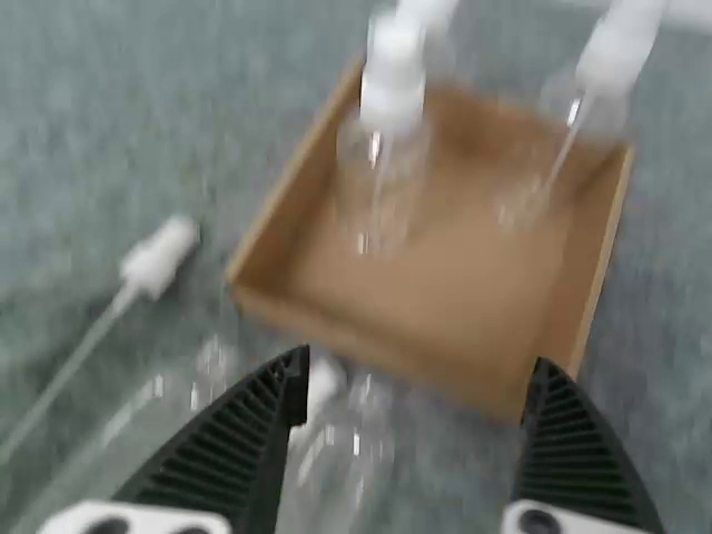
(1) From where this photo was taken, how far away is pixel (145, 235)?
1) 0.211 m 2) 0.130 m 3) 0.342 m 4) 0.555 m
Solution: 3
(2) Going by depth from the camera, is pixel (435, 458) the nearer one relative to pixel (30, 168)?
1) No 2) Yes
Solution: 2
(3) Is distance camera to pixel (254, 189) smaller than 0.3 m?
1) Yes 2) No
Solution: 2
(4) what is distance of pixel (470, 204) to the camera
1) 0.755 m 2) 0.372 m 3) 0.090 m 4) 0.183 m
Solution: 2
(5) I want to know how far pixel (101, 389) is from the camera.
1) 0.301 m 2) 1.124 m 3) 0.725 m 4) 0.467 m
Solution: 1
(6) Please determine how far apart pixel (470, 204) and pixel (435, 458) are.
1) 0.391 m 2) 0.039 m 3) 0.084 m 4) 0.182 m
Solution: 4
